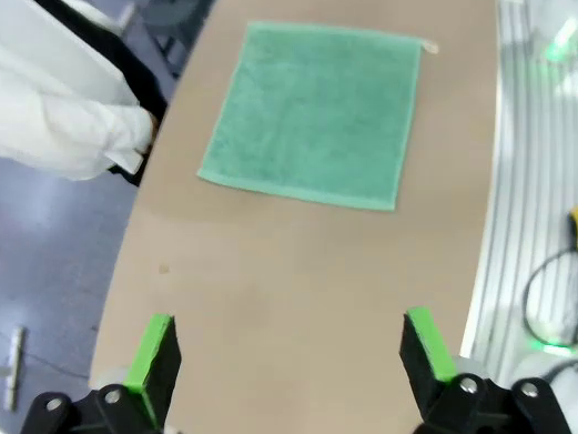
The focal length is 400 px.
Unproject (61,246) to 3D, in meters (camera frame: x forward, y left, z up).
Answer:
(1.808, 1.146, -0.154)

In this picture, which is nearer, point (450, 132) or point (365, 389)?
point (365, 389)

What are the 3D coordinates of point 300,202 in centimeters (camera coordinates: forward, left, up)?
(64.2, -1.8, 2.3)

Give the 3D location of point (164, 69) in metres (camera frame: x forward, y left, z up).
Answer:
(1.910, 0.639, 0.756)

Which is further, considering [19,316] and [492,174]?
[19,316]

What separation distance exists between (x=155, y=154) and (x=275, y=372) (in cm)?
44.5

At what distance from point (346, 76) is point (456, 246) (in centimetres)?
35.0

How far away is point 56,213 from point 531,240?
6.758ft

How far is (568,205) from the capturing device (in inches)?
26.44

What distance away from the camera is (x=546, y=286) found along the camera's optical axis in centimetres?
64.7

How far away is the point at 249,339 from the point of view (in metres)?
0.61

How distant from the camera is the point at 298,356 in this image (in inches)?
22.99

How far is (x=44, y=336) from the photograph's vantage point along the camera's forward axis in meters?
1.72

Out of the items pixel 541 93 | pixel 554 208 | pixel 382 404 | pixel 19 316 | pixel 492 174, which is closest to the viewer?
pixel 382 404

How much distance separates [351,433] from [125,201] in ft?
5.09

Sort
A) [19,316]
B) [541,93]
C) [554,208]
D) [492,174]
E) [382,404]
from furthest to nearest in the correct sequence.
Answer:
1. [19,316]
2. [541,93]
3. [554,208]
4. [492,174]
5. [382,404]

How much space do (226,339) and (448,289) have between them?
0.35m

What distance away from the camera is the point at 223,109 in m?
0.71

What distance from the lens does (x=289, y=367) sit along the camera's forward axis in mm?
582

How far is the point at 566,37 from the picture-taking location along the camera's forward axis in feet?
2.29

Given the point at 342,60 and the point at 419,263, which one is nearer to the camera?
the point at 419,263

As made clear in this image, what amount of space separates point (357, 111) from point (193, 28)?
3.717 ft

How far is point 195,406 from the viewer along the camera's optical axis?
597 mm
